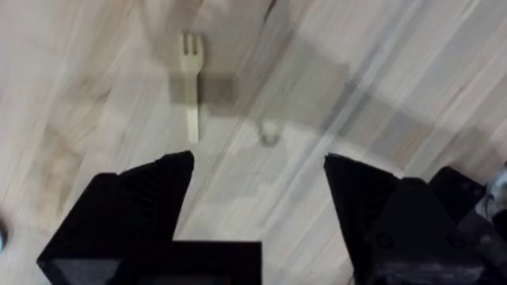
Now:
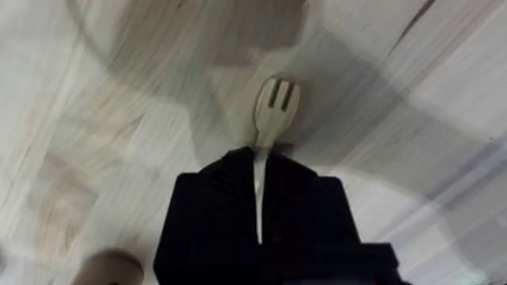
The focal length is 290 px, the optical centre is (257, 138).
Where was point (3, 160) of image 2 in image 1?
[16, 134]
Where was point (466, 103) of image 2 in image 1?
[319, 59]
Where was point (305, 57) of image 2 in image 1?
[208, 38]
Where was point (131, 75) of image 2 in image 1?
[101, 62]
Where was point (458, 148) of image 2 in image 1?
[326, 92]
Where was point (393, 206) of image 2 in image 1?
[297, 144]
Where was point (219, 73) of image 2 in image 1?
[156, 54]
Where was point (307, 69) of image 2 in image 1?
[211, 46]
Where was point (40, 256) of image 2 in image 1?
[40, 220]
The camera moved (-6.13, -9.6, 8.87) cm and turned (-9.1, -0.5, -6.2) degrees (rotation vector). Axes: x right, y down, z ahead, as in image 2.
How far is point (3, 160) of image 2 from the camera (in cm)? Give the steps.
Same point in image 1: (16, 134)
Lens distortion: small
With the camera's turn undone = (16, 134) rotated by (9.1, 0.5, 6.2) degrees = (19, 61)
Parallax in y = 61 - 160 = -99 px
Pixels from centre = 61 - 138 = -77 px
Depth = (focal length · move down - pixels from centre · move ahead) / parallax = (290 · (-9.6) - (-77) · 8.87) / (-99) = (-2784 - (-682.99)) / (-99) = -2101.01 / (-99) = 21.2 cm
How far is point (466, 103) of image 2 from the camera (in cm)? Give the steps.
Same point in image 1: (319, 59)
Lens distortion: small
With the camera's turn undone = (319, 59) rotated by (9.1, 0.5, 6.2) degrees = (337, 15)
Parallax in x = 337 - 466 = -129 px
Pixels from centre = 337 - 257 = 80 px
Depth = (focal length · move right - pixels from centre · move ahead) / parallax = (290 · (-6.13) - 80 · 8.87) / (-129) = (-1777.7 - 709.6) / (-129) = -2487.3 / (-129) = 19.3 cm
